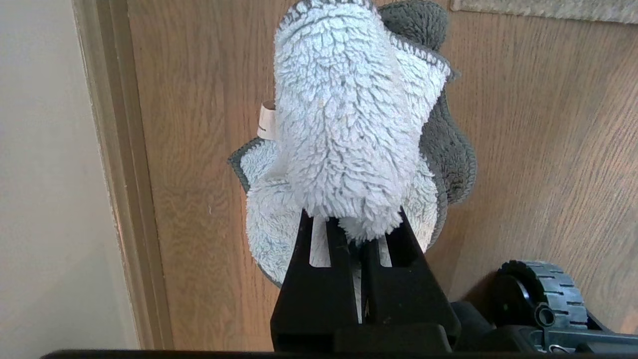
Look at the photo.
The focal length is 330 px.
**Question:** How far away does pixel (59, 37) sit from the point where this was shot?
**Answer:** 31.5 centimeters

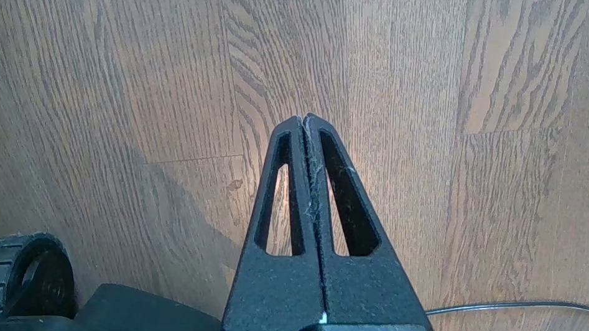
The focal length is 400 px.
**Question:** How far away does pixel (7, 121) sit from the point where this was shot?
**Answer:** 43.8 centimeters

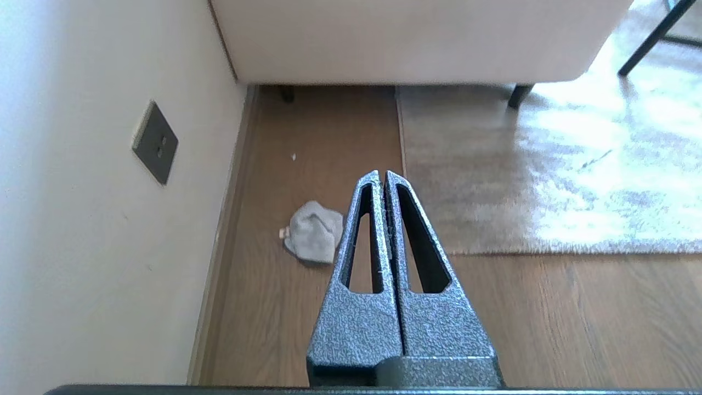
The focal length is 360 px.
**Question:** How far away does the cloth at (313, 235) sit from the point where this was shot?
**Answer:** 75.9 centimeters

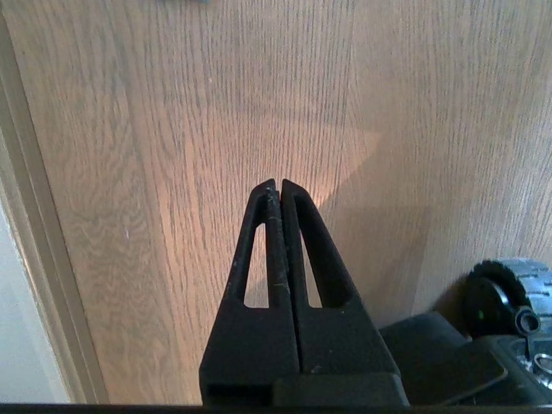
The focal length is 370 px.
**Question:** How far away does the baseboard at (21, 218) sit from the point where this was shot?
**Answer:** 39.8 centimeters

